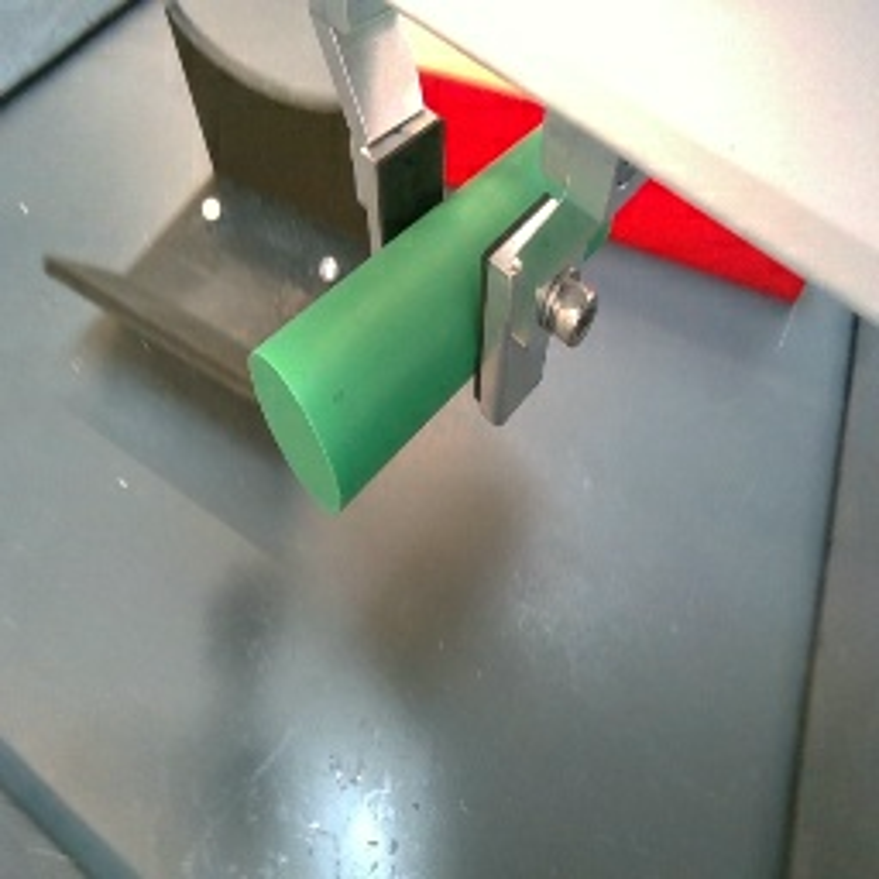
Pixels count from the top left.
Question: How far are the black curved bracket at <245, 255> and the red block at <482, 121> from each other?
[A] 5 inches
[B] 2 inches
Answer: [A]

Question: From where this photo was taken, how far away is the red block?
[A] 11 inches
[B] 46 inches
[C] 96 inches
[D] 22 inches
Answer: [A]

